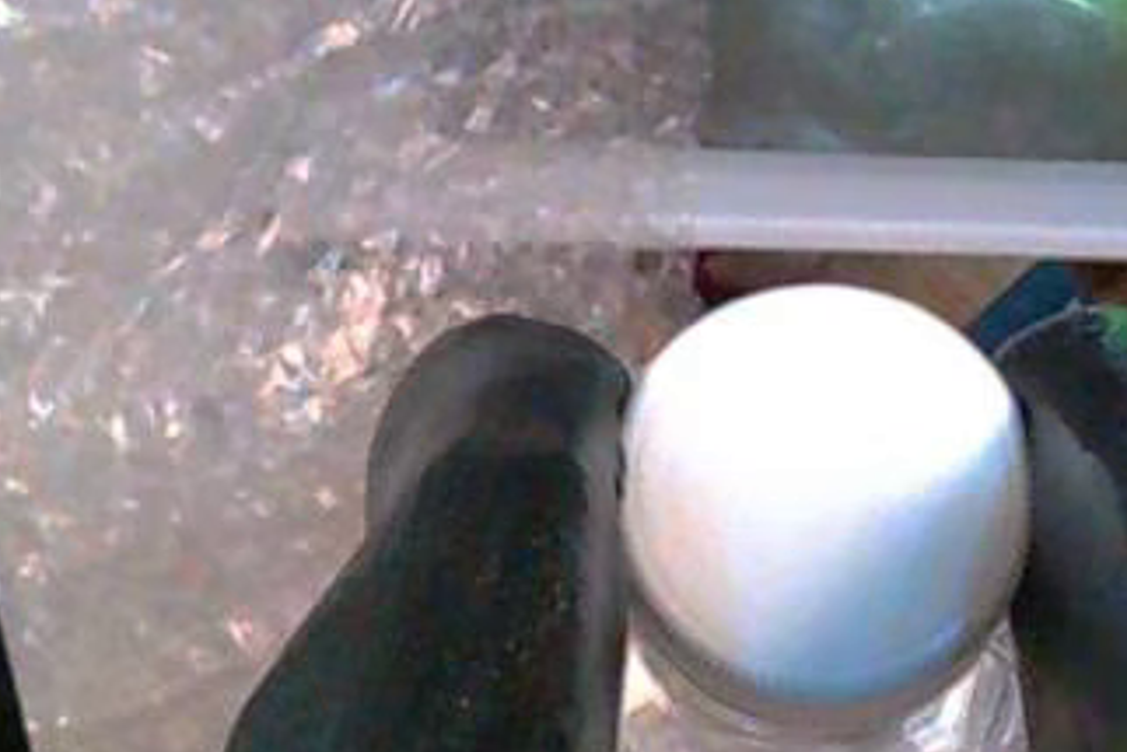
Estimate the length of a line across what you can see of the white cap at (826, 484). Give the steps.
True size ≈ 2.6 cm
Endpoints: (826, 288), (826, 701)
Size in pixels = 701 − 288 = 413 px
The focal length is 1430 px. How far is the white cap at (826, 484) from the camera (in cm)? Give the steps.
Depth = focal length × true size ÷ size in pixels = 1430 × 2.6 ÷ 413 = 9.0 cm
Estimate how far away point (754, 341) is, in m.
0.090
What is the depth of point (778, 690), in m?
0.082
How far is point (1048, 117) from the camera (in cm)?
44.9
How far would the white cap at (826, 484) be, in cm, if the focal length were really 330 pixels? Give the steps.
Depth = focal length × true size ÷ size in pixels = 330 × 2.6 ÷ 413 = 2.1 cm
